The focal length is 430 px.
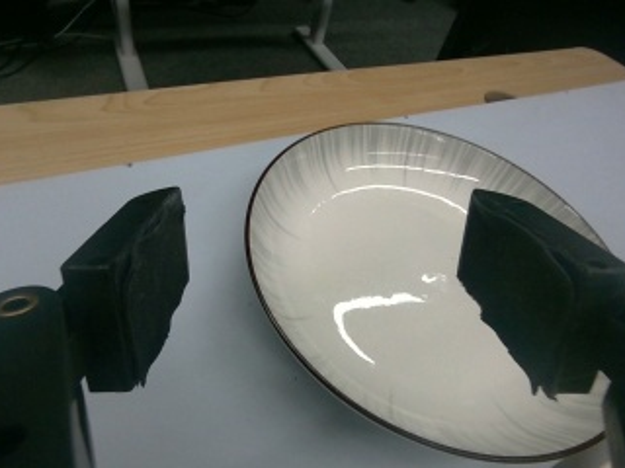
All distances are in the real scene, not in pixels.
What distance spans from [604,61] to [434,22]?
1.91m

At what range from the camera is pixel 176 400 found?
6.34 inches

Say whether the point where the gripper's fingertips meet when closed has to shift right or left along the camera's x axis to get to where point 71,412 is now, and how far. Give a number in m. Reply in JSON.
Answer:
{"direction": "left", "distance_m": 0.030}

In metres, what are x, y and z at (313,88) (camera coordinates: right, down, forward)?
(0.001, -0.126, 0.367)

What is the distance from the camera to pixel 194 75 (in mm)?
1480

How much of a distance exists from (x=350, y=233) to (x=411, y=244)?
35 mm

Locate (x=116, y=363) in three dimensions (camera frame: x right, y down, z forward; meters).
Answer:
(-0.035, 0.023, 0.074)

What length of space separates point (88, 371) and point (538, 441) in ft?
0.53

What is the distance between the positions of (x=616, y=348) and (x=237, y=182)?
0.20 m

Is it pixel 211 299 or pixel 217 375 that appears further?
pixel 211 299

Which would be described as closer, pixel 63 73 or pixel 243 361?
pixel 243 361

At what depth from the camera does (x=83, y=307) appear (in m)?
0.07

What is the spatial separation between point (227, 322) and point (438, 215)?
145mm

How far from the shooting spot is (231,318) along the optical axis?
0.620ft

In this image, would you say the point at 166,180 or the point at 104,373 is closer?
the point at 104,373

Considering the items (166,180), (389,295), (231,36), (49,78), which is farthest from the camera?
(231,36)

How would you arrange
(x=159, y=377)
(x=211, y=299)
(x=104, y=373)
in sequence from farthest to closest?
(x=211, y=299)
(x=159, y=377)
(x=104, y=373)

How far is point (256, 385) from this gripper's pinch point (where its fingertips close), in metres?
0.10

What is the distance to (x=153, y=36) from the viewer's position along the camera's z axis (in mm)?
1599

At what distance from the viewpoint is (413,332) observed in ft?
0.67

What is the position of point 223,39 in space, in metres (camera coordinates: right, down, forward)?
(-0.357, -0.780, 1.684)

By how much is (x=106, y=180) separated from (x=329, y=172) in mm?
123

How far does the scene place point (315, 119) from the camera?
0.34m

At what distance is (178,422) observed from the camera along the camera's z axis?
0.512ft

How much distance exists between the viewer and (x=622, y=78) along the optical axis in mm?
507

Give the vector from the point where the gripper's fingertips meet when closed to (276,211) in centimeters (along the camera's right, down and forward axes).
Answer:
(-1.8, -0.7, 10.2)

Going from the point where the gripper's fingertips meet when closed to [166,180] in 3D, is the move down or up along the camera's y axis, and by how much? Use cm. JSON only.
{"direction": "up", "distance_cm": 2.6}
